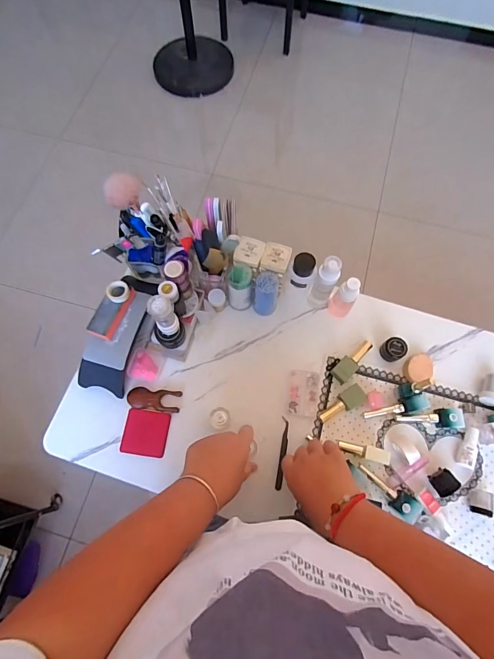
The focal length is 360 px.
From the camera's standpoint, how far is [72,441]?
606 mm

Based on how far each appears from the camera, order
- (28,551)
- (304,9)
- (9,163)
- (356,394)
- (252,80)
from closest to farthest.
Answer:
(356,394) → (28,551) → (9,163) → (252,80) → (304,9)

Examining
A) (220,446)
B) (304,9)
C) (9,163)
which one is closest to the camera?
(220,446)

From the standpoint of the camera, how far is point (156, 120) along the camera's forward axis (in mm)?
2066

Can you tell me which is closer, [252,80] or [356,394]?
[356,394]

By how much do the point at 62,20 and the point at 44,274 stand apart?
1.442 meters

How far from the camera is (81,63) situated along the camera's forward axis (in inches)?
74.12

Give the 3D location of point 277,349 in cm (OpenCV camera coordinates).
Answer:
(5.5, 3.6, 65.7)

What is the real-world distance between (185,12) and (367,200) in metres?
1.211

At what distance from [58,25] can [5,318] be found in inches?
62.78

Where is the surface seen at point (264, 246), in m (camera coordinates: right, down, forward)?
(0.030, -0.139, 0.609)

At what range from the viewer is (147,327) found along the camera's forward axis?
0.664 m

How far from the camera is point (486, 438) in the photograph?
0.591 meters

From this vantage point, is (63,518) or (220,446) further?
(63,518)

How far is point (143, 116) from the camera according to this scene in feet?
6.667

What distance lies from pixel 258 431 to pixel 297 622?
37.4 centimetres

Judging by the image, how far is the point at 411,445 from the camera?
22.43 inches

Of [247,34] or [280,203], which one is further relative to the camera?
[247,34]

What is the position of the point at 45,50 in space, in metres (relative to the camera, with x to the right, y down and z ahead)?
(-1.038, -1.434, 1.876)

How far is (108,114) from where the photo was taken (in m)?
1.947

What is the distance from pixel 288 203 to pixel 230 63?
2.898ft

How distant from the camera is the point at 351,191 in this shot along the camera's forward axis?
161.7 centimetres

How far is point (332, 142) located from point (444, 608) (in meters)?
1.975
